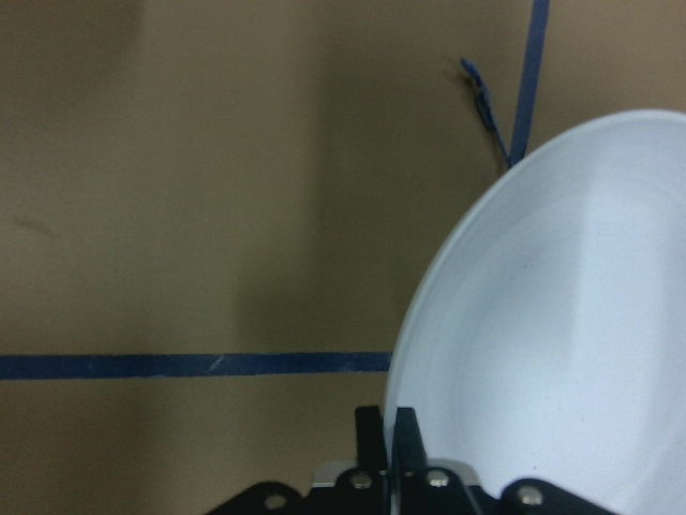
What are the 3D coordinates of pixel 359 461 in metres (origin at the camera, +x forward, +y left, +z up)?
(0.123, -0.003, -0.050)

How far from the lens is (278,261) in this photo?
194mm

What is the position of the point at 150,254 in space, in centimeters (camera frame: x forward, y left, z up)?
(18.0, 7.1, 0.2)

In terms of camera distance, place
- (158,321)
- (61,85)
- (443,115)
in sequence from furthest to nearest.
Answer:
(443,115)
(158,321)
(61,85)

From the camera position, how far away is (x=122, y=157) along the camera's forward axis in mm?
172

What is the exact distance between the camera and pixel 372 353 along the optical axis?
0.694 ft

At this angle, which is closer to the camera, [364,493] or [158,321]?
[364,493]

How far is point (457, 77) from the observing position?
8.13 inches

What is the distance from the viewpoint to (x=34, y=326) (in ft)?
0.562

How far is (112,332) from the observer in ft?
0.589

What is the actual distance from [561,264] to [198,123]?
14.0 centimetres

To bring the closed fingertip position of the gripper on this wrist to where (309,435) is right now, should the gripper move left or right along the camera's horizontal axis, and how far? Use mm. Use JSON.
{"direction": "left", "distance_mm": 28}

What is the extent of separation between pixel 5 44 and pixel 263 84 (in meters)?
0.082

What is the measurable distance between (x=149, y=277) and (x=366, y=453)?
0.103 meters

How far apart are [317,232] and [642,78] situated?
6.88 inches

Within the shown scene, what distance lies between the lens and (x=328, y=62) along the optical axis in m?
0.189

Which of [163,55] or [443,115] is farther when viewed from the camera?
[443,115]

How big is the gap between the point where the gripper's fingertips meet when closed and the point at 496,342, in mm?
54

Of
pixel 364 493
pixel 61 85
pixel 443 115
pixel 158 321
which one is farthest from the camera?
pixel 443 115

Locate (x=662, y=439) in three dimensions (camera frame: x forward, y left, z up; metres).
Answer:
(0.201, -0.129, -0.073)

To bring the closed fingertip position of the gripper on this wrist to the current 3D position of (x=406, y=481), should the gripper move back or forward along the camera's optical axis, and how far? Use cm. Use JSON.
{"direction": "back", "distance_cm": 4.6}

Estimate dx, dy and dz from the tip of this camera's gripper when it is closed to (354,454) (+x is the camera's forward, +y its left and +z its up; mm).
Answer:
(56, 9, -27)

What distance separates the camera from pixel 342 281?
0.203m

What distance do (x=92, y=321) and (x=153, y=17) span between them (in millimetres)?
107

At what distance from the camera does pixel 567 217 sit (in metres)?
0.177

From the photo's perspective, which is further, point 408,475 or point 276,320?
point 276,320

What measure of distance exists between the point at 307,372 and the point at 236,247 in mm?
59
